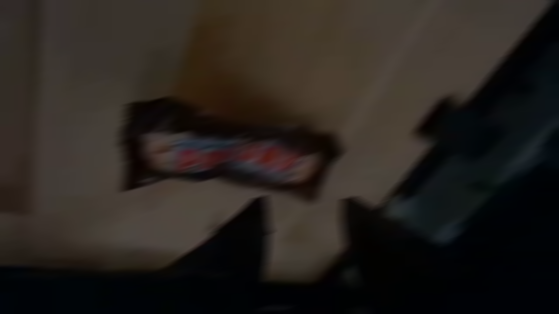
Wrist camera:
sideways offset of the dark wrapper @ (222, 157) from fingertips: Left 4 centimetres
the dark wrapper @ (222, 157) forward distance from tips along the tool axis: 3 centimetres
